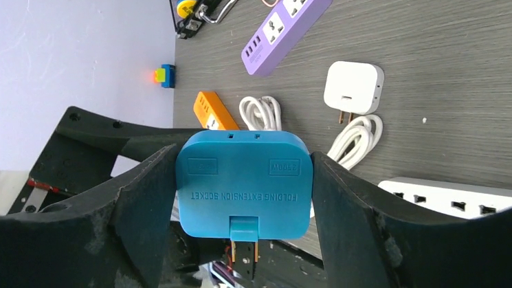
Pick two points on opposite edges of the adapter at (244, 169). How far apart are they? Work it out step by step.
True span: about 5.4 cm
Edges: (244, 130), (244, 241)
Span in pixels = 241 - 130 = 111 px
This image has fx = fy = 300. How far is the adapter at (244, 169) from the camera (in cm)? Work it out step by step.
Depth = focal length * true span / span in pixels = 300 * 5.4 / 111 = 14.6 cm
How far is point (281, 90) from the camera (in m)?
0.448
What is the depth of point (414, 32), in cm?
30.0
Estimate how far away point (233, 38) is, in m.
0.545
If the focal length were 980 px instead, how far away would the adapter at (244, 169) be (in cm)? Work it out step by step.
Depth = focal length * true span / span in pixels = 980 * 5.4 / 111 = 47.7 cm
